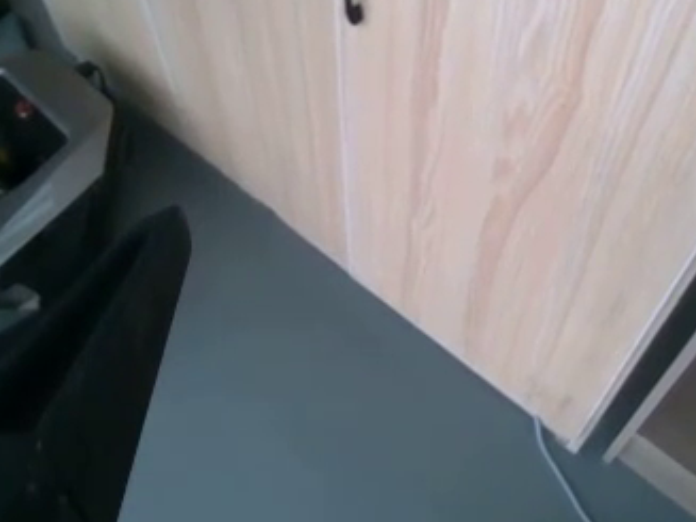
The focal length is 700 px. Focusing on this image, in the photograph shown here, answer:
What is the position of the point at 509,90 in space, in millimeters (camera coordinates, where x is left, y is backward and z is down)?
(-149, -625, -153)

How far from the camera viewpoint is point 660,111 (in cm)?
53.3

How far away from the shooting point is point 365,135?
82.5 cm

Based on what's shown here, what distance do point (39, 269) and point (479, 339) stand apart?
25.13 inches

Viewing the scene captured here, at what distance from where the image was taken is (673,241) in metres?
0.611

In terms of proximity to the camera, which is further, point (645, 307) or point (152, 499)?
point (152, 499)

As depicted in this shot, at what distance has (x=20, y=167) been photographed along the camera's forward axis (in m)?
1.096

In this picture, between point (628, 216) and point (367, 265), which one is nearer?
point (628, 216)

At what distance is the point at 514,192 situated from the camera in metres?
0.713

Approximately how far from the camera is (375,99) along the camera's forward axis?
766 mm

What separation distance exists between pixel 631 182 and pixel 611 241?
0.082 m

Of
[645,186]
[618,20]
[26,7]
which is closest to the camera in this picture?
[618,20]

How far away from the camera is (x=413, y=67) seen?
69.1 centimetres

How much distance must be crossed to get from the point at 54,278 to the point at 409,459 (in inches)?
23.21

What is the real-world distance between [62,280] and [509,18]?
2.589 ft

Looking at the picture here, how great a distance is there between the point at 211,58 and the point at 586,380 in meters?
0.642

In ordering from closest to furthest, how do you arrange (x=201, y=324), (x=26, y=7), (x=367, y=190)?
(x=367, y=190)
(x=201, y=324)
(x=26, y=7)

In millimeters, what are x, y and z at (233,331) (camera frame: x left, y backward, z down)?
(180, -1166, 116)

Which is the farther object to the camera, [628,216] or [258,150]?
[258,150]

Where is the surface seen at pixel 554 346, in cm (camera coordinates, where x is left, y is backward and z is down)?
(-25.6, -84.4, 10.5)

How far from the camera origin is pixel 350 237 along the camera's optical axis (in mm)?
1018

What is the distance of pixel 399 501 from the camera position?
3.303ft

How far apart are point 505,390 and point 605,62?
574 millimetres
